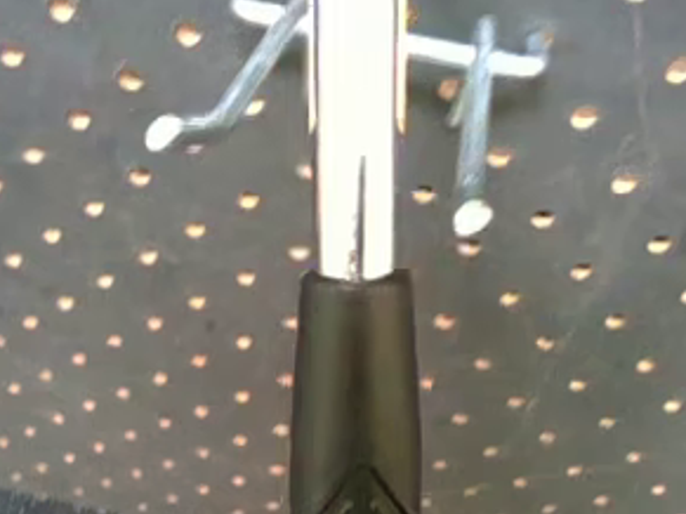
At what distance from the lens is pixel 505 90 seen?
0.15 meters

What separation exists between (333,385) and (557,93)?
0.285 feet

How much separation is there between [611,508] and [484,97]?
0.15 metres

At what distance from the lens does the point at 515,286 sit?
0.594ft

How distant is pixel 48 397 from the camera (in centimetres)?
25.8

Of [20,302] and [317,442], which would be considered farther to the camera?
[20,302]

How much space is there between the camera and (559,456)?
22.3 cm

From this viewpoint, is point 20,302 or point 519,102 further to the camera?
point 20,302

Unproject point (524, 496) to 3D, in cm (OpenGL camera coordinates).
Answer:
(5.8, -7.7, -24.2)

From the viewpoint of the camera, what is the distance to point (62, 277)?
0.21 meters

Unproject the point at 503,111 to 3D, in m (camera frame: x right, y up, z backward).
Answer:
(0.031, 0.028, -0.152)

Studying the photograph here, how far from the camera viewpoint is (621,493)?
0.755ft

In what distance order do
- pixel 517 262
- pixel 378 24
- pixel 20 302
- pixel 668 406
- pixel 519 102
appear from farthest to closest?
pixel 20 302 → pixel 668 406 → pixel 517 262 → pixel 519 102 → pixel 378 24

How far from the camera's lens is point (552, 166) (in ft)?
0.52

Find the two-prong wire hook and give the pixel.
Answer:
(477, 114)

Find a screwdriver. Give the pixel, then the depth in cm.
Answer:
(359, 246), 8.5 cm

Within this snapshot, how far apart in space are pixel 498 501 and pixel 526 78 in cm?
15.2

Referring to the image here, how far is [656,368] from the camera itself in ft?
0.62

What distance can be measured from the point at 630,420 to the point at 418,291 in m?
0.07
